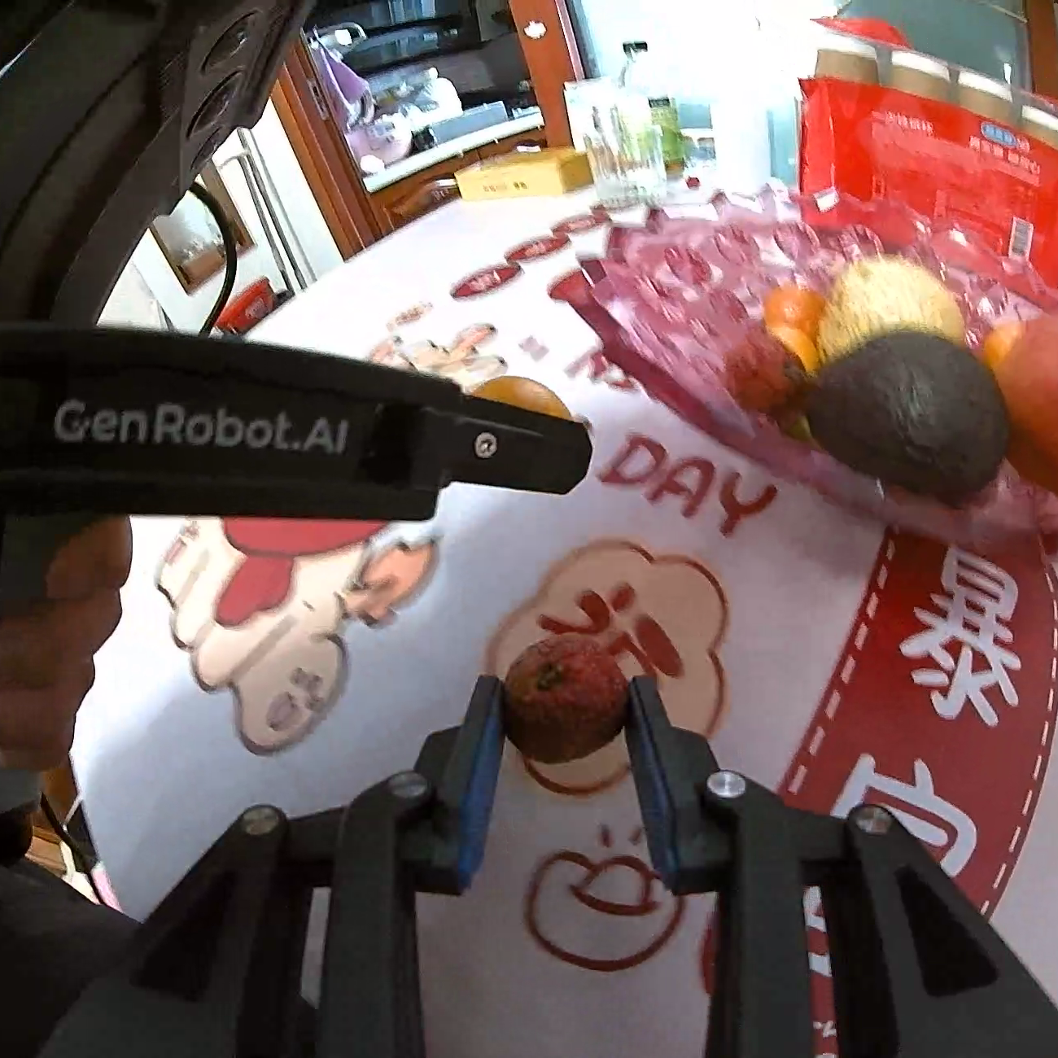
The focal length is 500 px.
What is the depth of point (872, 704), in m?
0.133
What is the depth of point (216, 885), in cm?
4.6
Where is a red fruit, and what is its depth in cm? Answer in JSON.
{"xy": [564, 710], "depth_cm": 10.3}
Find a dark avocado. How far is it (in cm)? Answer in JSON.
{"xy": [908, 409], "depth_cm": 10.5}
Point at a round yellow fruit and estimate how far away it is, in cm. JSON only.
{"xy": [880, 295], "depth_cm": 13.7}
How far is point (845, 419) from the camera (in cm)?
12.6
